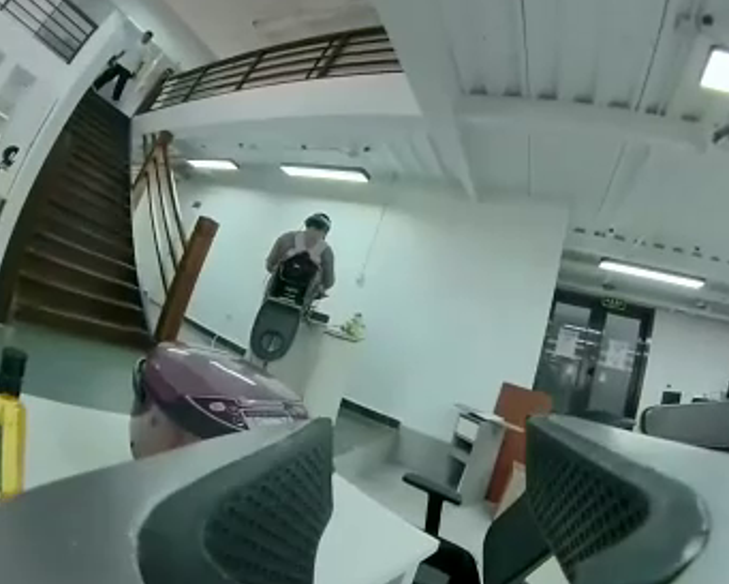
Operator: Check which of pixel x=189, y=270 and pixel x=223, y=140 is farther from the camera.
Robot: pixel x=223, y=140
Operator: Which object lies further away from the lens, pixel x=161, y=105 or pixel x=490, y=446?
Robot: pixel x=161, y=105
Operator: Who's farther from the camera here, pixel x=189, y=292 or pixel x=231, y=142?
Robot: pixel x=231, y=142
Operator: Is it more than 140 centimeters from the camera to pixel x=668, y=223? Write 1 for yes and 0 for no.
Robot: 1
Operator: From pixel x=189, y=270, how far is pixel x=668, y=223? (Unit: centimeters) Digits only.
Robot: 454
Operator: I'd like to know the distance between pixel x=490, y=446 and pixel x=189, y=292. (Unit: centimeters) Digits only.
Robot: 283
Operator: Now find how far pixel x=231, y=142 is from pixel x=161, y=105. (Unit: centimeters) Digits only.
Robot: 219
